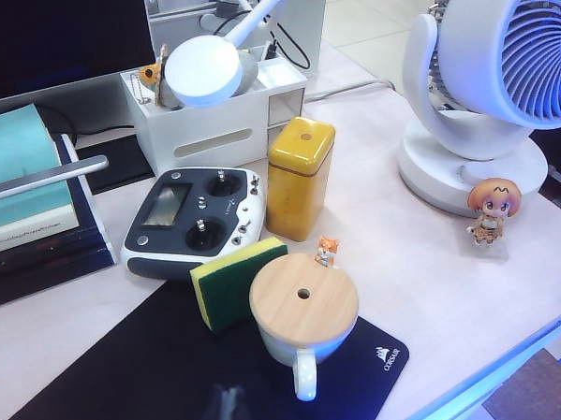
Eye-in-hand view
gripper advance to level with the cleaning sponge:
0.295 metres
fingertips to the yellow tin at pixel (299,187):
0.411 metres
the lidded white mug ahead of fingertips along the gripper's pointing direction:
0.249 metres
the lamp horizontal side vs hand:
left
Image-frame vertical shift to point the jaws at the lamp:
up
lateral correction for the lidded white mug:
right
the grey remote controller sideways correction:
left 0.081 metres
